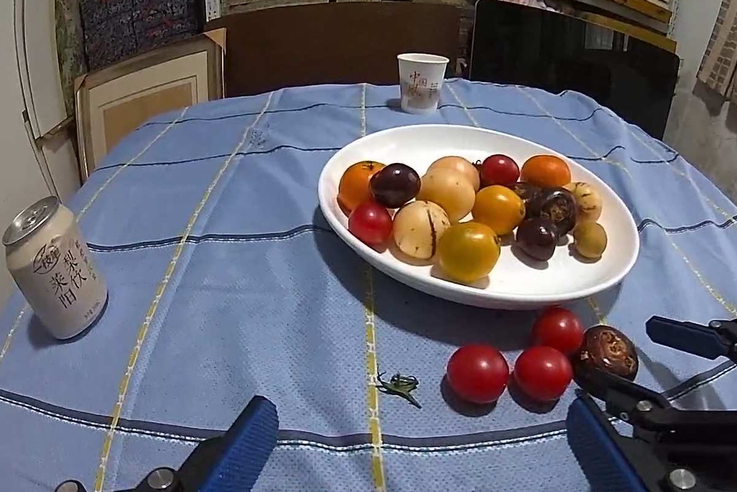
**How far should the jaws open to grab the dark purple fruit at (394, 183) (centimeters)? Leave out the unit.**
3.1

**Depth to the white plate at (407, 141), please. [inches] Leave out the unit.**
13.9

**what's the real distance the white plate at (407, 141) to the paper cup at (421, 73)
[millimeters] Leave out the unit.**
181

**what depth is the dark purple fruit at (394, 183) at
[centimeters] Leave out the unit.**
23.5

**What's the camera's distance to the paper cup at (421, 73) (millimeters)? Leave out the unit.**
450

